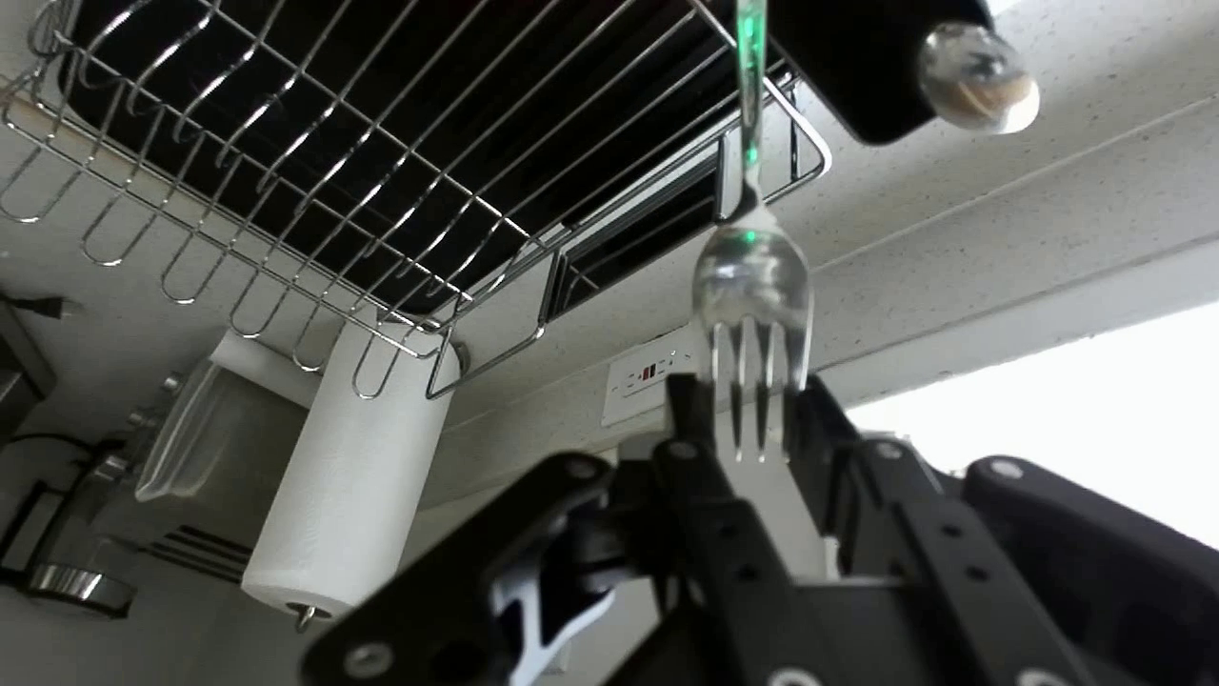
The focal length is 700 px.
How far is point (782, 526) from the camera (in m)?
0.511
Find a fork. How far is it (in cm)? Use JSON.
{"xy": [750, 268], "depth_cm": 15.4}
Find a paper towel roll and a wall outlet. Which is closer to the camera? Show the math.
Paper towel roll: pixel (328, 551), depth ≈ 60.4 cm
Wall outlet: pixel (658, 358), depth ≈ 68.5 cm
Compare the depths: 60.4 < 68.5
Answer: paper towel roll
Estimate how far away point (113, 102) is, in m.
0.440
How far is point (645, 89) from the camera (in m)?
0.391
